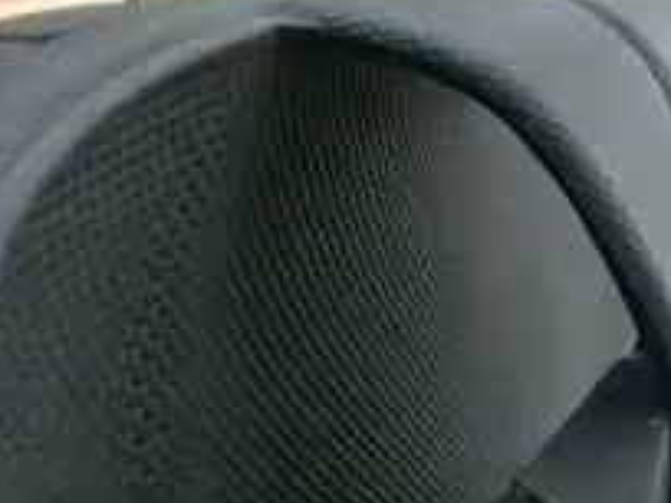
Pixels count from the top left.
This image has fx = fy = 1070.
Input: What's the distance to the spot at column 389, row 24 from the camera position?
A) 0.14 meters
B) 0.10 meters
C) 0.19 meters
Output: B)
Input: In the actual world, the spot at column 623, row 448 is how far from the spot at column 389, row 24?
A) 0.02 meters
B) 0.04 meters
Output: B)
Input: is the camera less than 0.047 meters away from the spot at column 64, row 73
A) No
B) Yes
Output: A)
